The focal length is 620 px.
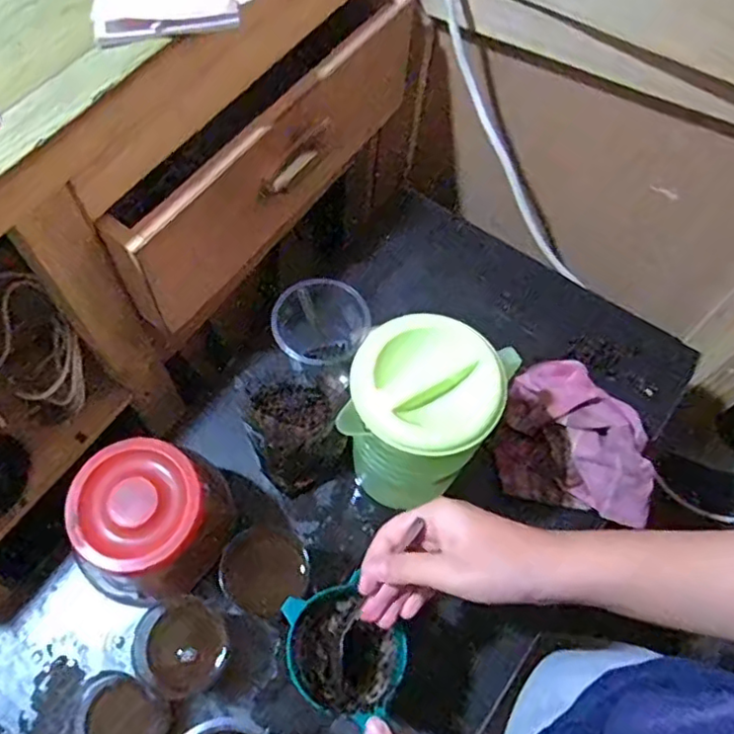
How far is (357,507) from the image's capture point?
23.92 inches

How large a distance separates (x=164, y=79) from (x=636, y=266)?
595 millimetres

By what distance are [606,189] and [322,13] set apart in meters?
0.380

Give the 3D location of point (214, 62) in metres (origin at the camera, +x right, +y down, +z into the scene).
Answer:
(-0.135, -0.268, 0.528)

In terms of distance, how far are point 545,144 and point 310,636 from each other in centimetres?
59.3

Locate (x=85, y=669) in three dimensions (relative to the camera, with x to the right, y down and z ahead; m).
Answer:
(-0.250, 0.268, 0.530)

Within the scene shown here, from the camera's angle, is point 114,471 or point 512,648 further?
point 512,648

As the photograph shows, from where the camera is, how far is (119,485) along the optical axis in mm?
465

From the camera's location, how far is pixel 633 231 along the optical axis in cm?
76.8

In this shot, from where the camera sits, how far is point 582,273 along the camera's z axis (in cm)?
83.6

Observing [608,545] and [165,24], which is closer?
[608,545]

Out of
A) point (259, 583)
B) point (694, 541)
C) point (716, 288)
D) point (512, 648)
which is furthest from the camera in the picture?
point (716, 288)

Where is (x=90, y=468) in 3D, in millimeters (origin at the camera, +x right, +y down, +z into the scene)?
(-223, 82, 478)

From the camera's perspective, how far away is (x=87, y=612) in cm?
54.9

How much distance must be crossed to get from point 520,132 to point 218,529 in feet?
1.845

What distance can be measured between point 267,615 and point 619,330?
0.475 metres

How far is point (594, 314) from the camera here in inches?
28.08

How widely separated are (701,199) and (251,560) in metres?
0.600

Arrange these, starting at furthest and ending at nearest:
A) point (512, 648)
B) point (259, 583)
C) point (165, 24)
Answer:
point (512, 648), point (259, 583), point (165, 24)

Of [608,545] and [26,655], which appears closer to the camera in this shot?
[608,545]

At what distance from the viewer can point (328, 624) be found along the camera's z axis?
1.562 ft

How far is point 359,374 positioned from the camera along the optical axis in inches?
17.73

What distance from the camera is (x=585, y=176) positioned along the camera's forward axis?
2.448ft
